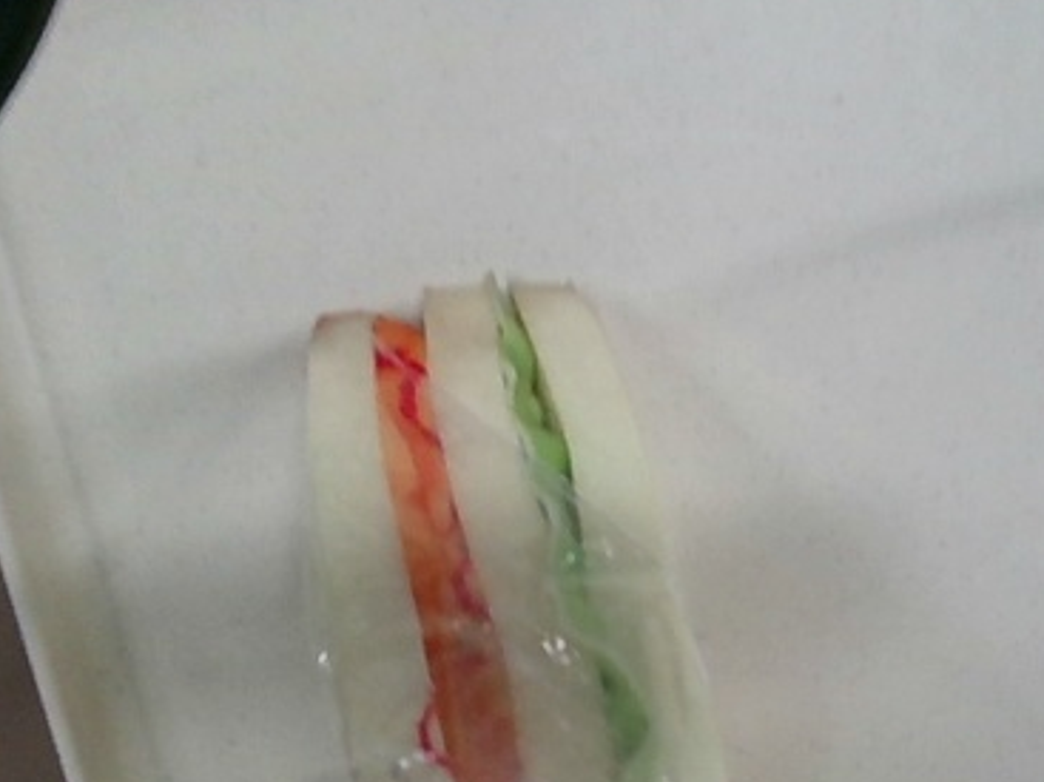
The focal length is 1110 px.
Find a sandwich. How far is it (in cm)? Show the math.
Location: (530, 763)
Opposite edges: (351, 767), (709, 718)
Size in pixels = √((709 − 351)² + (767 − 718)²) = 361 px
Real size ≈ 4.7 cm
Distance from the camera = focal length × real size / size in pixels = 1110 × 4.7 / 361 = 14.5 cm
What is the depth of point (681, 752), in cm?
14.4
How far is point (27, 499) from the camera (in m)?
0.196
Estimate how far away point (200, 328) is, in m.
0.194
